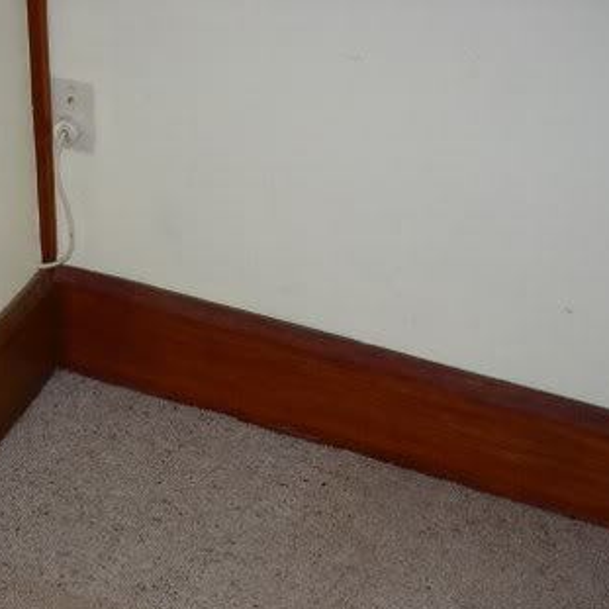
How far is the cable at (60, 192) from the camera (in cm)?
210.9
